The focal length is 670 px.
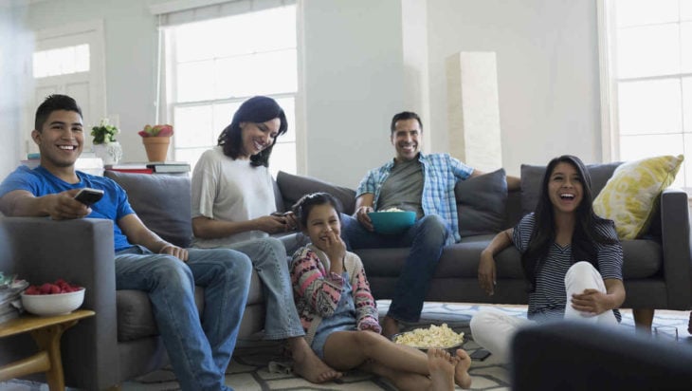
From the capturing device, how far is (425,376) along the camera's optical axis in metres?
2.04

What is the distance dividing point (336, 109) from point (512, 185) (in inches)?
75.4

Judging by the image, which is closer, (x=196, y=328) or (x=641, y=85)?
(x=196, y=328)

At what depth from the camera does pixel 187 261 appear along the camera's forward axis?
7.41ft

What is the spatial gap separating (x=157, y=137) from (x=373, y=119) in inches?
62.4

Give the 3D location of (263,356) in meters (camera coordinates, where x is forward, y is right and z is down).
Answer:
(2.76, -0.34, 0.66)

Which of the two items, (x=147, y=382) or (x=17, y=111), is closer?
(x=17, y=111)

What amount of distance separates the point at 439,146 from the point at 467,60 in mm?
735

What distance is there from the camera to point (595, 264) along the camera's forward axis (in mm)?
2391

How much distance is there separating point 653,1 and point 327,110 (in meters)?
2.43

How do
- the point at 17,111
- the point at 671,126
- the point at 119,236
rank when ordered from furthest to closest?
the point at 671,126 > the point at 119,236 > the point at 17,111

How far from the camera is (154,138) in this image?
16.0ft

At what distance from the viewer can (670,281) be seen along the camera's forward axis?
2695 millimetres

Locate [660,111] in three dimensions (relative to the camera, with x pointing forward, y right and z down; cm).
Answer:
(470, 220, -59)

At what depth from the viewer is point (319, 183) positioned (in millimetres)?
3617

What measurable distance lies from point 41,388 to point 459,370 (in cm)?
126

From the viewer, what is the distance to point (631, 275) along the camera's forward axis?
107 inches

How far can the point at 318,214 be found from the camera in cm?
252

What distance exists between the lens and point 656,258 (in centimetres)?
271

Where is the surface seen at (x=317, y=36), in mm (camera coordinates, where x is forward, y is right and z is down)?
(5121, -221, -1214)

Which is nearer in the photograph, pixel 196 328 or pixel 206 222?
pixel 196 328

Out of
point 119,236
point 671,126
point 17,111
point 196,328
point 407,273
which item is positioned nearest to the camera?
point 17,111

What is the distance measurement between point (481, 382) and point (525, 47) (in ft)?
10.7
